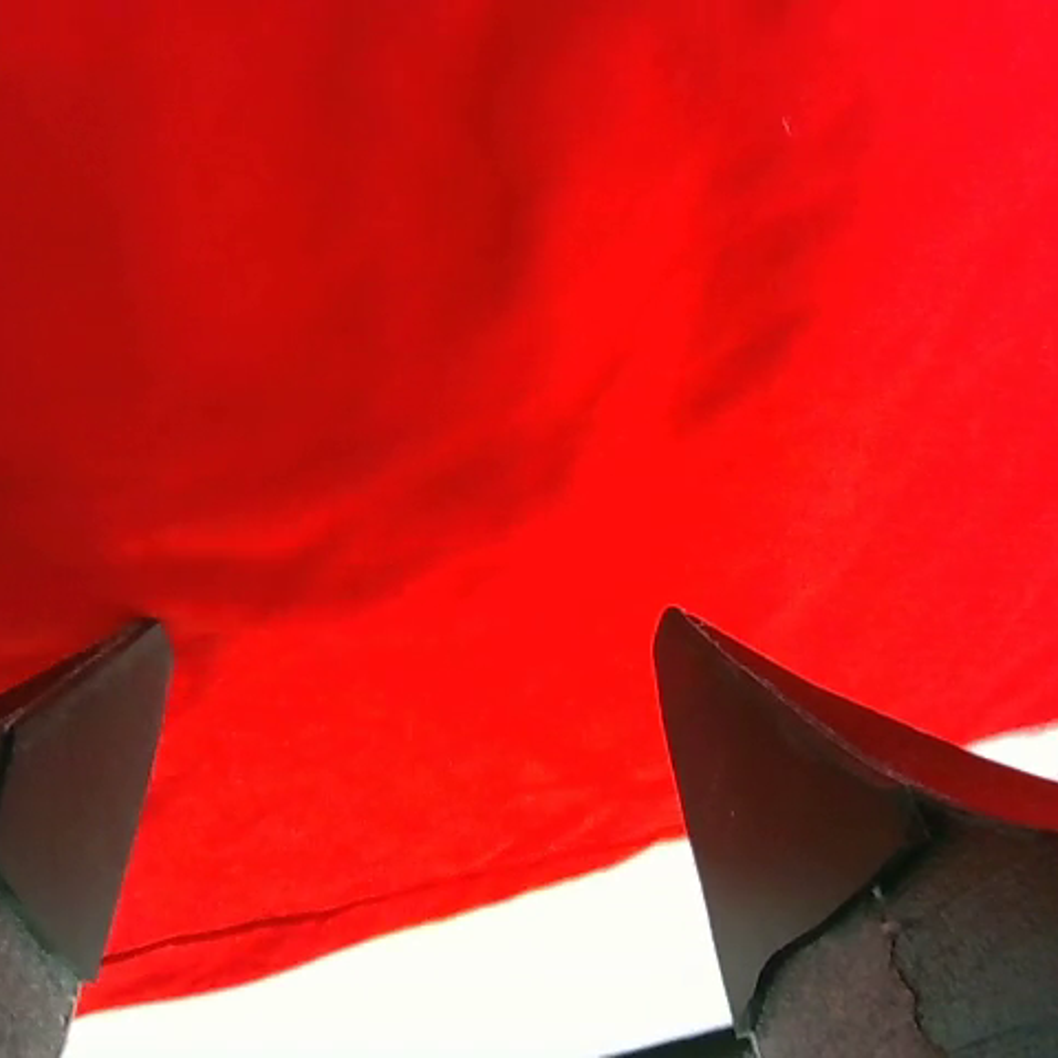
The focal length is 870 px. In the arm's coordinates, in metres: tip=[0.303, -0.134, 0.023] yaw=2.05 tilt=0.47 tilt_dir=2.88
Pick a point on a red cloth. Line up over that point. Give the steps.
Red cloth: pixel (395, 347)
Spot straight below the gripper: (381, 595)
Offset right in the image ≈ 0.003 m
Offset up in the image ≈ 0.048 m
Image right, in the arm's axes = (cos(yaw), sin(yaw)) = (cos(2.05), sin(2.05)) = (-0.461, 0.887)
Image up, in the arm's axes = (-sin(yaw), cos(yaw)) = (-0.887, -0.461)
Move = offset right × image right + offset up × image up = 0.003 × (-0.461, 0.887) + 0.048 × (-0.887, -0.461) = (-0.044, -0.019) m
Target = tip + move = (0.303, -0.134) + (-0.044, -0.019) = (0.259, -0.153) m
Distance to move = √((-0.044)² + (-0.019)²) = 0.048 m
Lined up before moving (within 0.02 m)? 0.048 ≥ 0.02, so no
